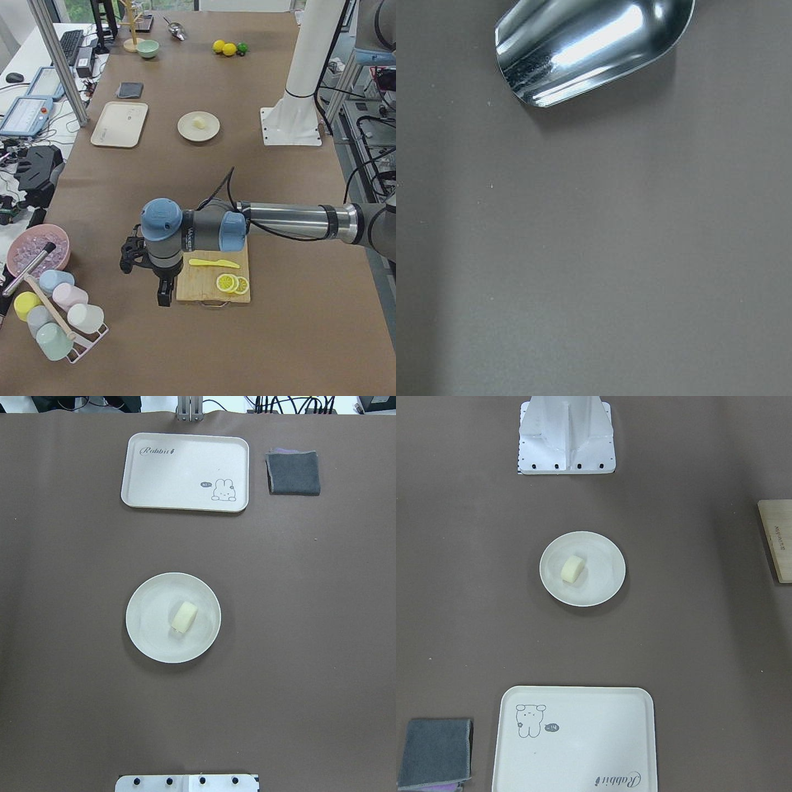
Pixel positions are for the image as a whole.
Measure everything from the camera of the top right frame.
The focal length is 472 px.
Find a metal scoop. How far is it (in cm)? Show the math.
Location: (592, 39)
Edges: (495, 41), (677, 41)
Apparent span = 677 - 495 = 182 px
Physical span ≈ 13.0 cm
Distance from the camera = focal length · physical span / apparent span = 472 · 13.0 / 182 = 33.7 cm
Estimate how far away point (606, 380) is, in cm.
37.7
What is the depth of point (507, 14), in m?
0.339
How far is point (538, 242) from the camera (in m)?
0.368
